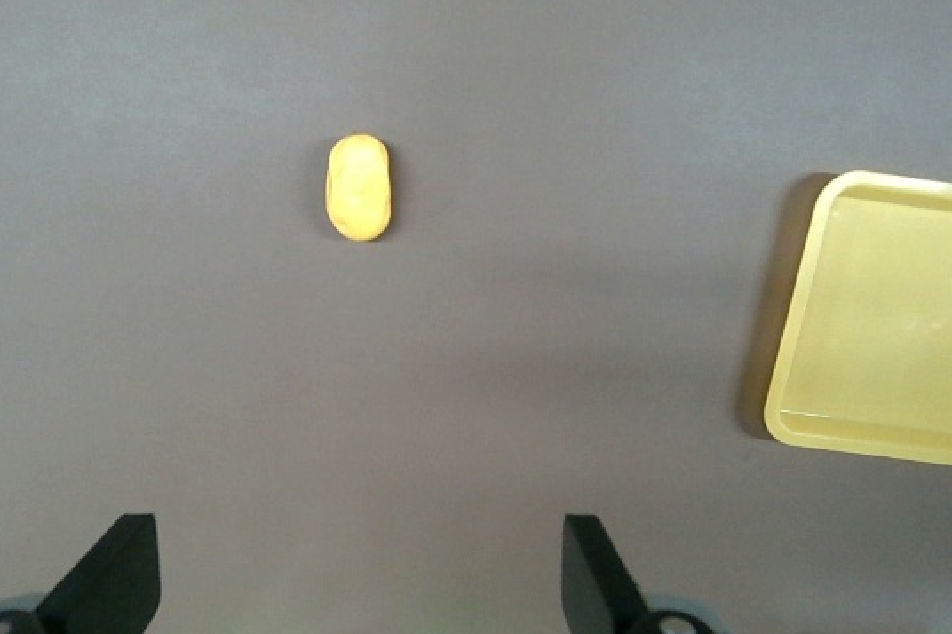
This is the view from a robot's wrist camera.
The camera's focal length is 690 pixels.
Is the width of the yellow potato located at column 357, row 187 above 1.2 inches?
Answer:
Yes.
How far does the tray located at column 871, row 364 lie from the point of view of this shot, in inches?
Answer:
Depth: 26.1 inches.
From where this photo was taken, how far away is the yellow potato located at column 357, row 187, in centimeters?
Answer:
58.5 centimeters from the camera.
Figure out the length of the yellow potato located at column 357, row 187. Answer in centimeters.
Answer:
It's 9.1 centimeters long.
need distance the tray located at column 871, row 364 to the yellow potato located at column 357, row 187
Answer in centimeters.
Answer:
I'd say 52.3 centimeters.
